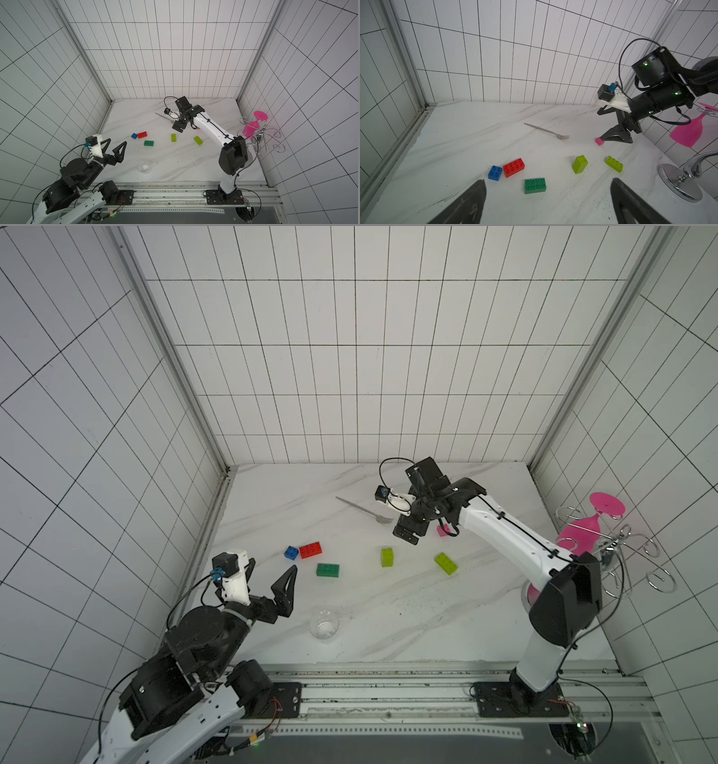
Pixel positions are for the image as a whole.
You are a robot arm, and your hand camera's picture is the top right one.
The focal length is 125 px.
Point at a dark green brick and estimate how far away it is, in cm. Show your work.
Position in the image: (535, 185)
Edge pixels: (524, 186), (545, 184)
Size in the image = √((545 − 524)² + (186 − 184)²) = 21 px
Real size ≈ 6.5 cm
Depth = focal length × real size / size in the image = 125 × 6.5 / 21 = 38.7 cm
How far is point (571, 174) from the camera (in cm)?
44.4
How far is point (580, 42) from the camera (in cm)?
65.2
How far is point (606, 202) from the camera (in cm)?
40.0
